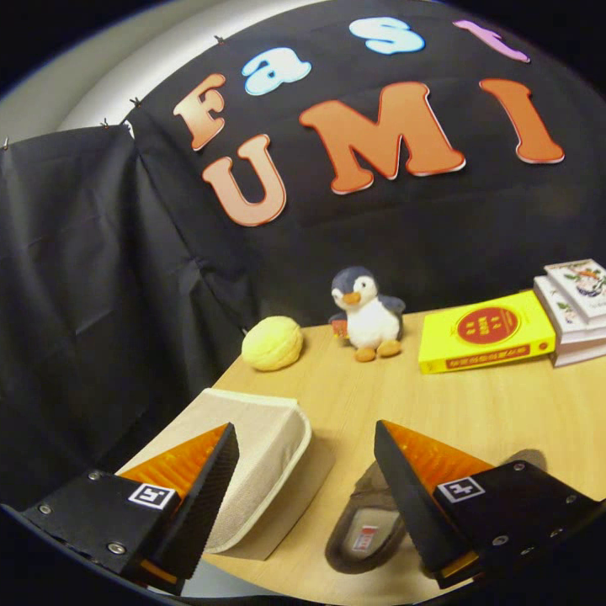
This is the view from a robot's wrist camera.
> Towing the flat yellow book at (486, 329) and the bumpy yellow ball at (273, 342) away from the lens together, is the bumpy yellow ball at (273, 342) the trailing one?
No
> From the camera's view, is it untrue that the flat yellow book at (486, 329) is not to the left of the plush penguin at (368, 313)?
No
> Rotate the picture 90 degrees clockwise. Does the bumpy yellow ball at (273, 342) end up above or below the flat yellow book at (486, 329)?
Above
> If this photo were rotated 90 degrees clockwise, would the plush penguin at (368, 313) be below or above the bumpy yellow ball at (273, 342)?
Below
